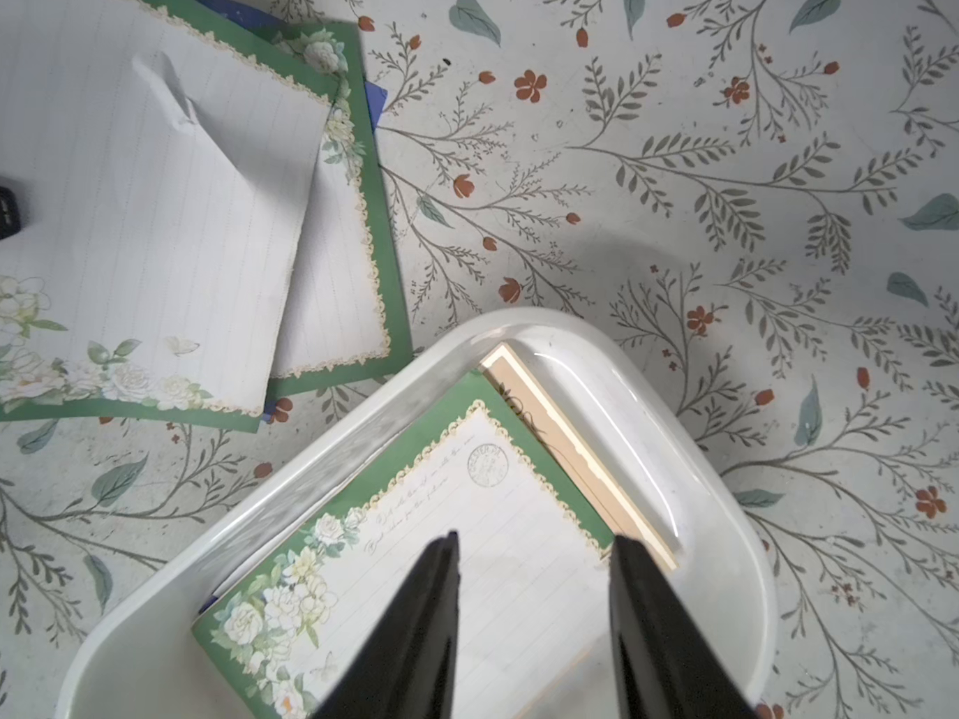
Figure out the three-component gripper-frame offset to the white storage box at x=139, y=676.

To bring the fingertips to the white storage box, the gripper must move 15.9 centimeters to the left, 12.0 centimeters down and 3.9 centimeters forward.

